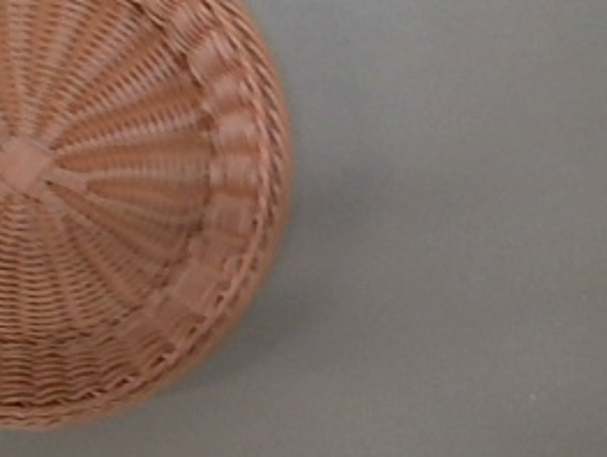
Prompt: Estimate the camera's range to the basket at (x=12, y=153).
A: 19 in
B: 36 in
Response: A

Prompt: How far is the spot at (x=33, y=188) from me, looking through this camera?
A: 53 in
B: 32 in
C: 20 in
D: 86 in
Response: C

Prompt: Please report the distance between the lens and the spot at (x=430, y=192).
A: 11 in
B: 91 in
C: 22 in
D: 45 in
Response: C

